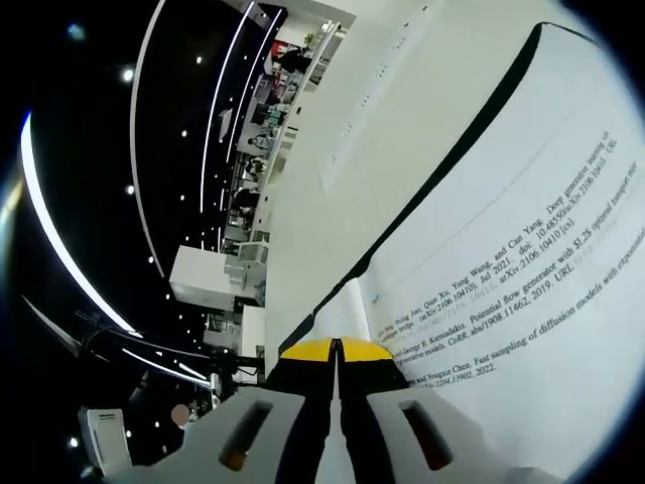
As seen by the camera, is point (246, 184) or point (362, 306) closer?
point (362, 306)

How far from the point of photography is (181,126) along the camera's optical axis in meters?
2.82

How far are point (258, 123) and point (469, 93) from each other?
5794 mm

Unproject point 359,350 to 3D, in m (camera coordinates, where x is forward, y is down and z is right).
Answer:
(0.092, 0.049, 0.013)

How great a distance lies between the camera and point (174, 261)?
371.6cm

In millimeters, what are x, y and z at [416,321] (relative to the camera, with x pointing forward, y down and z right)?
(76, 29, 34)

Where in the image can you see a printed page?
(524, 292)

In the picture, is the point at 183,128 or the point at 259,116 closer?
the point at 183,128

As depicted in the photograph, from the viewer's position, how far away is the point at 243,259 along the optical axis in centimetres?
319.5

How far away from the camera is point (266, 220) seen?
8.574 feet

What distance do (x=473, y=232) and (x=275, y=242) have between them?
569 millimetres

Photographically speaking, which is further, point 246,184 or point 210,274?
point 246,184

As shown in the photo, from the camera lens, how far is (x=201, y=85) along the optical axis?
2.71 metres

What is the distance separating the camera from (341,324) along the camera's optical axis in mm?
140

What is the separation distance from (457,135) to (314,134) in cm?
38.0

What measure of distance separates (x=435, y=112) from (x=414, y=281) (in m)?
0.10

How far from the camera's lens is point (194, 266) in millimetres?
3794

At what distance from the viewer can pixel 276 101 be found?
12.357 ft
